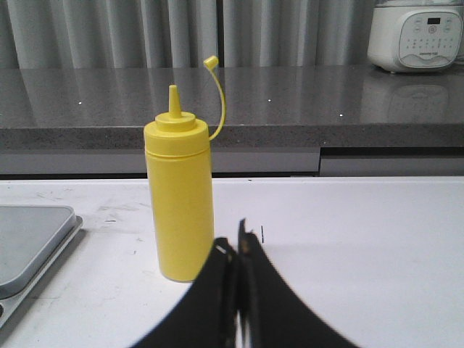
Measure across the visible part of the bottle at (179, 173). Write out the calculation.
Actual size ≈ 17.5 cm
Opposite edges: (169, 278), (185, 112)
Size in pixels = sqrt((185 - 169)^2 + (278 - 112)^2) = 167 px
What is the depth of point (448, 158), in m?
0.586
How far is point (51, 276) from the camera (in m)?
0.392
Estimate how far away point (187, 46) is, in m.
1.138
